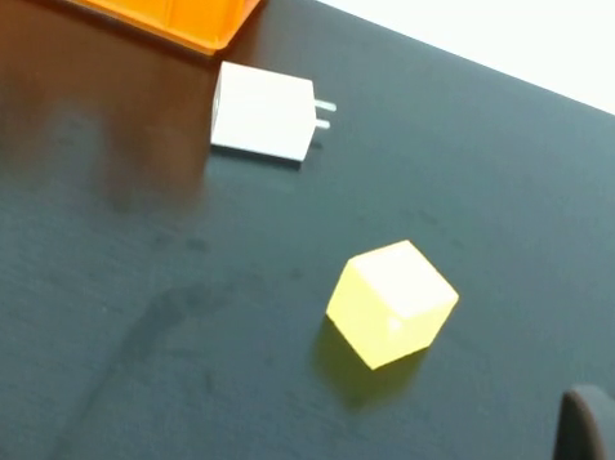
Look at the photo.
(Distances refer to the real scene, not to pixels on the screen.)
Tell me the distance between pixel (x=429, y=190) and pixel (x=212, y=285). Reply in plain English.

Measured point to point, pixel (x=429, y=190) and pixel (x=212, y=285) are 16 cm apart.

How far back from the lens is pixel (x=16, y=217)? Reply in plain English.

In this image, the depth of pixel (x=16, y=217) is roughly 34 cm.

Can you tell how far pixel (x=212, y=285) is from the camera? Reply in plain English.

The distance from the camera to pixel (x=212, y=285) is 34 cm.

Could you estimate how far pixel (x=406, y=141) is from the camera? Reply in plain English.

Relative to the camera, pixel (x=406, y=141) sits at a depth of 47 cm.

How far is pixel (x=429, y=190) from me, looking through this camera? Reply in plain English.

The camera is separated from pixel (x=429, y=190) by 44 cm.

I need to know: is pixel (x=23, y=48) nearer the camera than pixel (x=139, y=254) is?

No

Give me the range from the camera to pixel (x=17, y=232). Reply in plain English.

In this image, the depth of pixel (x=17, y=232) is roughly 33 cm.

